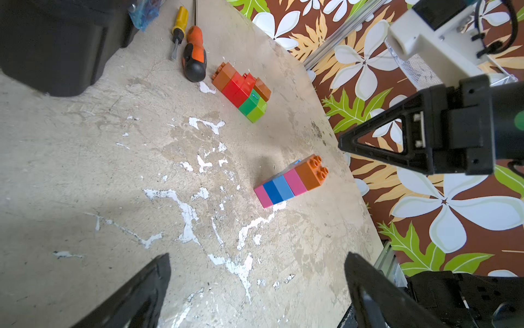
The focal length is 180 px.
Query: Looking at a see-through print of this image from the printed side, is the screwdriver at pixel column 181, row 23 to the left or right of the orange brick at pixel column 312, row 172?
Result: Left
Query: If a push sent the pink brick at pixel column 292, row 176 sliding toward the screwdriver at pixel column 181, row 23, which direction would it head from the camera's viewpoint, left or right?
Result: Left
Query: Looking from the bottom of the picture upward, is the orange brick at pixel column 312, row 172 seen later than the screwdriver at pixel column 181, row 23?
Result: No
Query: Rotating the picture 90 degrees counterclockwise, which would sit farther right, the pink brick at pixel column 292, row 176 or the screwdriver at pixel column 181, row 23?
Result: The pink brick
